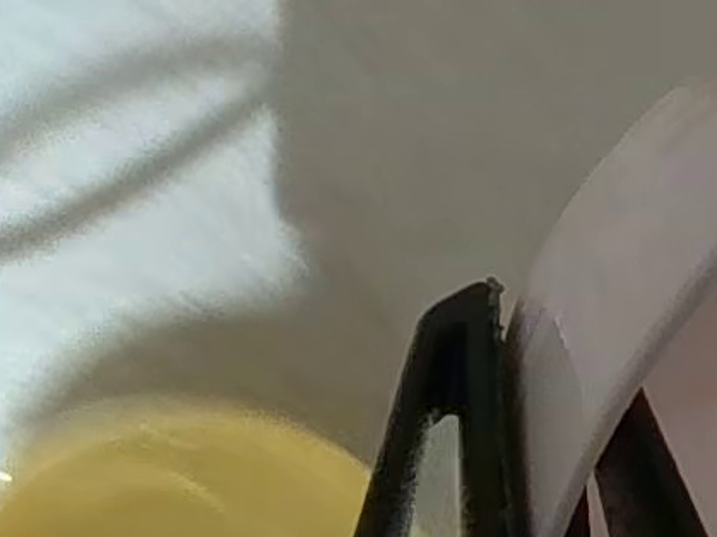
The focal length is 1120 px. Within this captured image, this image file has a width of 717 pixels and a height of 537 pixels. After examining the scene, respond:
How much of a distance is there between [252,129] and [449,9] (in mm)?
61

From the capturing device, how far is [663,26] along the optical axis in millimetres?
308

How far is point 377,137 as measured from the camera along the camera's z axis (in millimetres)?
302

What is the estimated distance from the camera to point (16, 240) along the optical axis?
0.296 metres

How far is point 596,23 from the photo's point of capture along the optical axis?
306 mm

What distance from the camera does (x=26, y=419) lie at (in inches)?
11.74

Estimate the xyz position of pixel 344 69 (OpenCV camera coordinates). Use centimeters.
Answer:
(-0.3, -5.2, 30.0)

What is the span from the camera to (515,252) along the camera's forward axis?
0.305m

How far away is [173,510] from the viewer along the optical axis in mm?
285

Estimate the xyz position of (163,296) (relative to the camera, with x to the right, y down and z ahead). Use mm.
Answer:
(-52, 8, 300)

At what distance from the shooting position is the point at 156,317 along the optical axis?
298mm

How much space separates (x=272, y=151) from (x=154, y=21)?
0.146 ft

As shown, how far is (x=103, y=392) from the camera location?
0.299 m

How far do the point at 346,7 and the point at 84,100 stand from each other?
0.236 ft

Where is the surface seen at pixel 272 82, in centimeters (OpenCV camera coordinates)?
(-2.2, -4.8, 29.9)
